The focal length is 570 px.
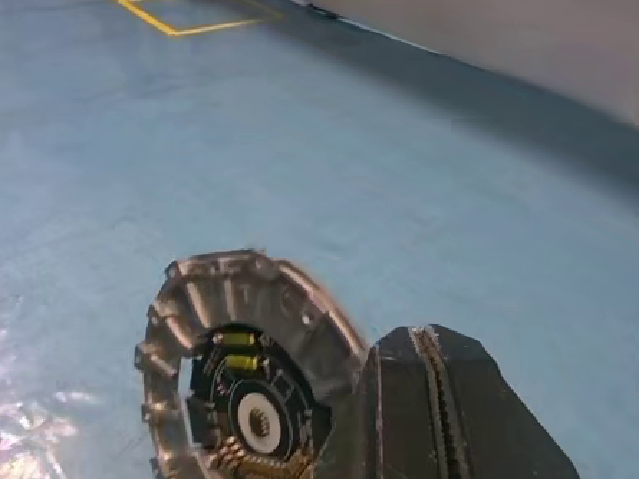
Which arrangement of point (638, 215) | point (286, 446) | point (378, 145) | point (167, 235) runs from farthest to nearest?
point (378, 145), point (638, 215), point (167, 235), point (286, 446)

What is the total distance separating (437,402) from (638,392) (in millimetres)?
242

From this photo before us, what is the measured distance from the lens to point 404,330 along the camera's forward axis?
89 millimetres

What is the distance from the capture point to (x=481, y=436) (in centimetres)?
6.5

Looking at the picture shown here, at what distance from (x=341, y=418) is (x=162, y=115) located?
46.8cm

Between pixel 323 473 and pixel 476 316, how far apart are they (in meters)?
0.247

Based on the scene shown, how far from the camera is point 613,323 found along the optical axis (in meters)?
0.300

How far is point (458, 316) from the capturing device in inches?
11.75

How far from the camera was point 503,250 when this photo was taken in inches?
13.83

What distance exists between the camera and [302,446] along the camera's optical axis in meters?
0.140

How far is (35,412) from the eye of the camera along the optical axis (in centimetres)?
23.3

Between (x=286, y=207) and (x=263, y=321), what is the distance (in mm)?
257

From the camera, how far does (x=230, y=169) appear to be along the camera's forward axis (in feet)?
1.394

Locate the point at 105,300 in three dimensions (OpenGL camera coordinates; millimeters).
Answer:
(-110, -32, -295)

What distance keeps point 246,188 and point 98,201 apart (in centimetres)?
9.7

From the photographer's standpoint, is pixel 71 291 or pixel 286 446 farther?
pixel 71 291

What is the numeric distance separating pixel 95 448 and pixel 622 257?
31.9 cm

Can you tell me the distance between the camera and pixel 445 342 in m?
0.084

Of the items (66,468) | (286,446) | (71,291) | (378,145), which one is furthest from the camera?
(378,145)

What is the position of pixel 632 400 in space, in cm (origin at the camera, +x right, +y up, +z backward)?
(15.0, -7.7, -25.8)

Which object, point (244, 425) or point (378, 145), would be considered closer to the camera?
point (244, 425)

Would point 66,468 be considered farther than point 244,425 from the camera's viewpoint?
Yes

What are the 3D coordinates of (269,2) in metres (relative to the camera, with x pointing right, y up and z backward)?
(-0.075, 0.359, -0.887)
